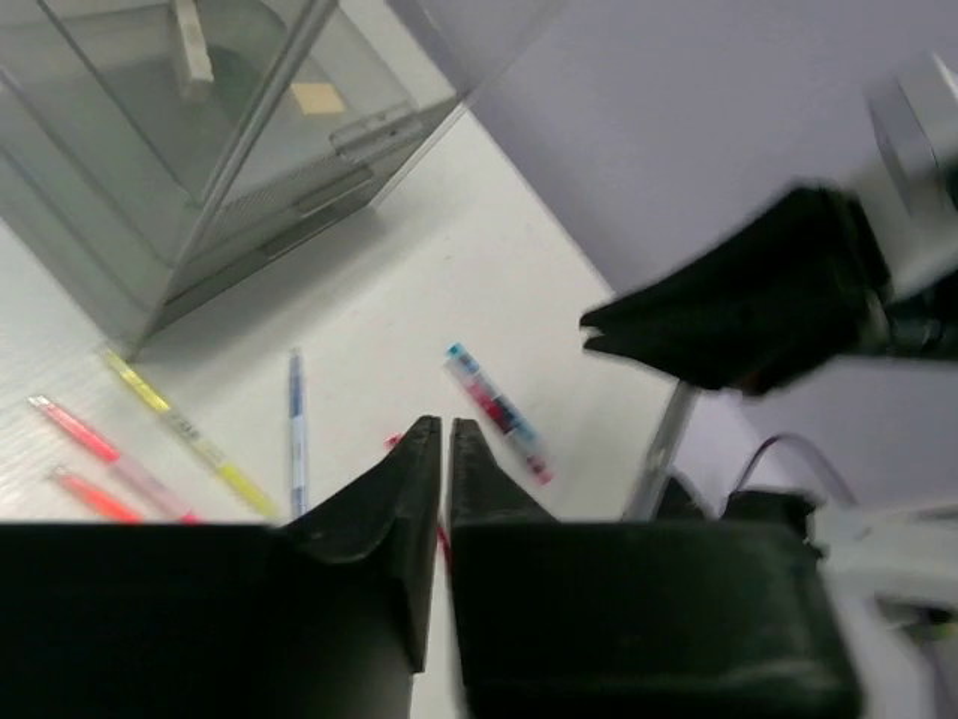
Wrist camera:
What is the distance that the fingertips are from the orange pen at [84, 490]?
Around 26.5 centimetres.
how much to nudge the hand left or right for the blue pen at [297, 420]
Left: 11.3 centimetres.
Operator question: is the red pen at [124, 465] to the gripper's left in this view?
Yep.
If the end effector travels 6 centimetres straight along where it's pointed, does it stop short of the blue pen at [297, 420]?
Yep.
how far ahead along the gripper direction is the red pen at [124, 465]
Around 8.2 centimetres.
